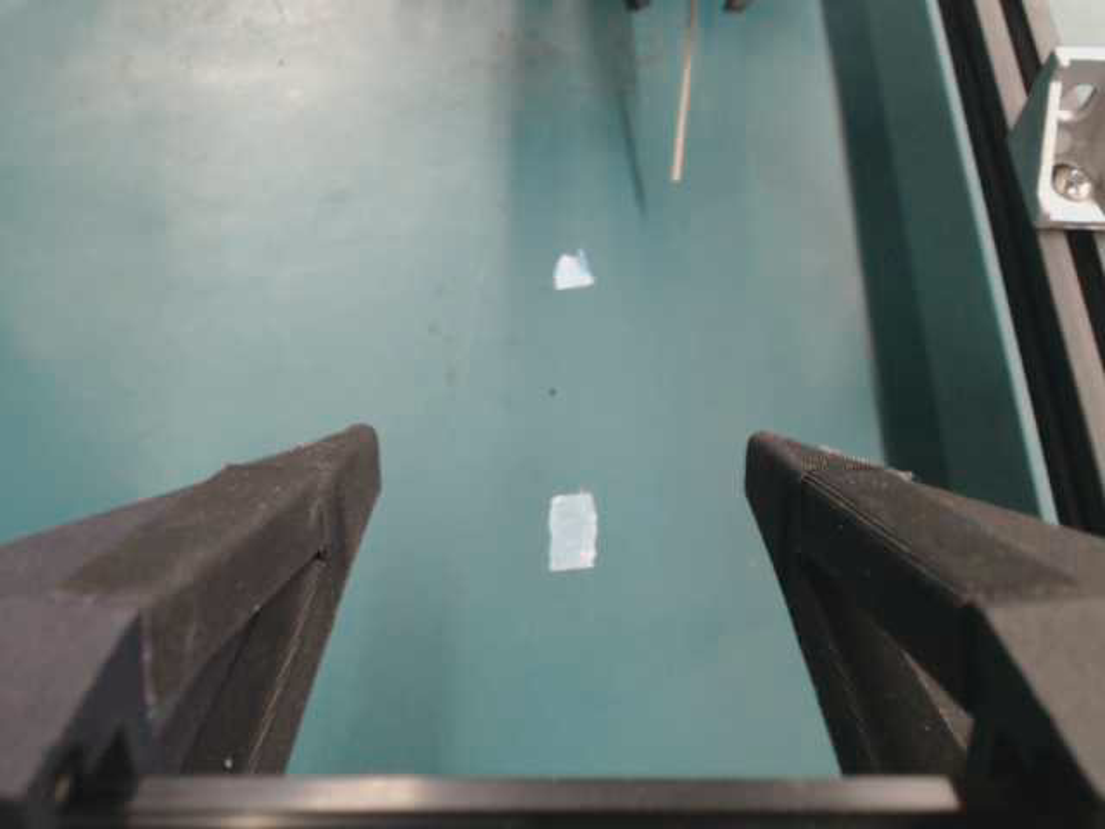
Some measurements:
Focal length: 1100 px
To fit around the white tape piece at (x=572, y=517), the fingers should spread 0.01 m.
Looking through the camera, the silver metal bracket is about 0.25 m away.
